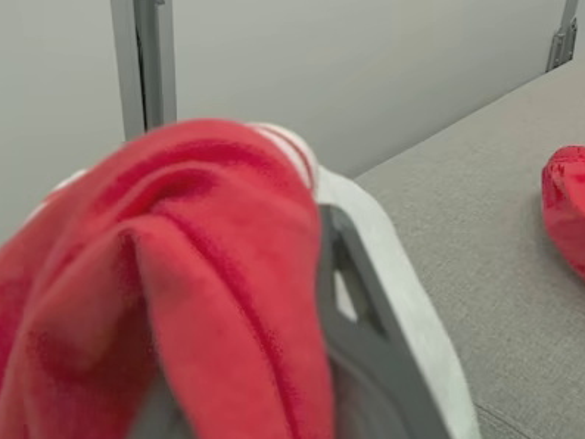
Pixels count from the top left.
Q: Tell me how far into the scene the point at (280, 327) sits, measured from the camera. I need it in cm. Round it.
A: ~8 centimetres
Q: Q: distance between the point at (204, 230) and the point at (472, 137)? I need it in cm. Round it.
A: ~67 centimetres
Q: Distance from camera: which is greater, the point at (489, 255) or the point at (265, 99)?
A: the point at (265, 99)
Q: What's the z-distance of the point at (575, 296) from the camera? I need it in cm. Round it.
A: ~49 centimetres
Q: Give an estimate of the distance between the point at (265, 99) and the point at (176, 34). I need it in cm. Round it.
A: ~17 centimetres
